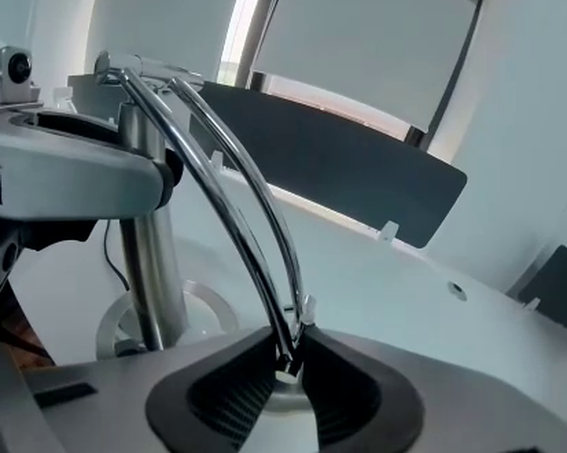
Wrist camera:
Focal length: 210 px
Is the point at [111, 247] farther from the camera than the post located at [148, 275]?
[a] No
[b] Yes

b

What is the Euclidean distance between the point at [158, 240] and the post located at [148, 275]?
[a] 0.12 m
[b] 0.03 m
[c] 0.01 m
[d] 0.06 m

b

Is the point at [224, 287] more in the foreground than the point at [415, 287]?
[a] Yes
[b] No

a

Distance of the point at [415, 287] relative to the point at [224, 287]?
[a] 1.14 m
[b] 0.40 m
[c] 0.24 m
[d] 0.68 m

b

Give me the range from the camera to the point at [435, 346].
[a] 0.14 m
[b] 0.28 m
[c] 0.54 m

b

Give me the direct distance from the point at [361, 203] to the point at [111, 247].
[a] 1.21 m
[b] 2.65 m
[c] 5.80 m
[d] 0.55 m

d

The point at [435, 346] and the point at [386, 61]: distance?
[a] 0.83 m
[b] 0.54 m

a

